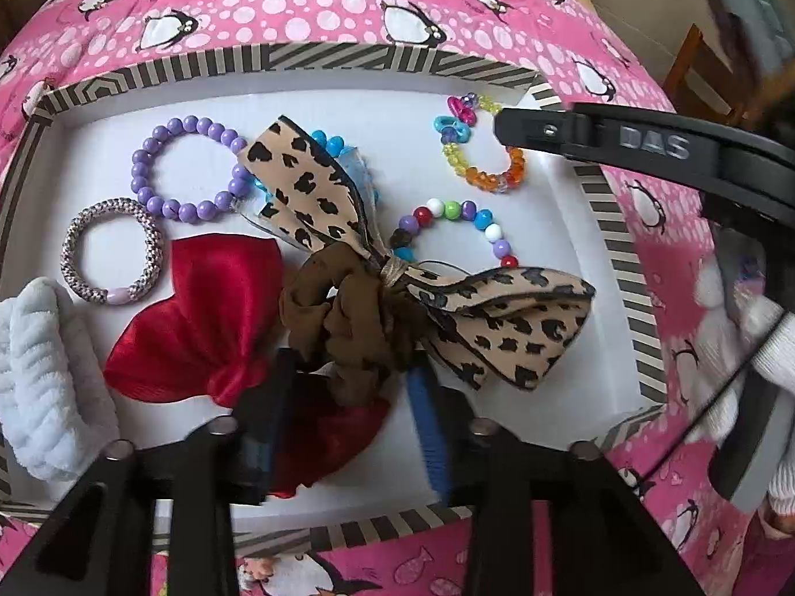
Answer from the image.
If sunlight bounced off a mirror at the brown scrunchie at (365, 330) and landed on the leopard-print bow, which way in the frame would the reflected light travel, right or left?
(a) right (b) left
a
Is it accurate to tell a viewer of this photo that the brown scrunchie at (365, 330) sits on the left side of the leopard-print bow?
(a) yes (b) no
a
Suppose you tipped the photo onto its side so its top edge faced right. Which of the leopard-print bow or the white fluffy scrunchie at (64, 416) would sit nearer the right edge?
(a) the white fluffy scrunchie (b) the leopard-print bow
b
Which of the white fluffy scrunchie at (64, 416) or the leopard-print bow has the larger y coordinate if y increases downward in the image?
(a) the leopard-print bow (b) the white fluffy scrunchie
b
